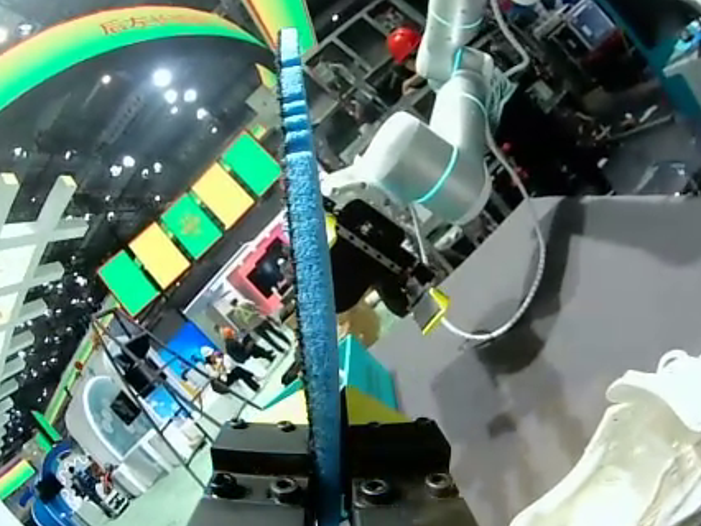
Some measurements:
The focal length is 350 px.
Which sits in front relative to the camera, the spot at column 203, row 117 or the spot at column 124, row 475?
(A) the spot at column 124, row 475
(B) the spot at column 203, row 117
A
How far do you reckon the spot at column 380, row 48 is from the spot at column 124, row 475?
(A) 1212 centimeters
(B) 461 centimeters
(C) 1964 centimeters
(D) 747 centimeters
D
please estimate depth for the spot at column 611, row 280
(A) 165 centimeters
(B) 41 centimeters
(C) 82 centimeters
B
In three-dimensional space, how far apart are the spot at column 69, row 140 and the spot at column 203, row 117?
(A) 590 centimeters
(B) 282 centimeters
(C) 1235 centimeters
B
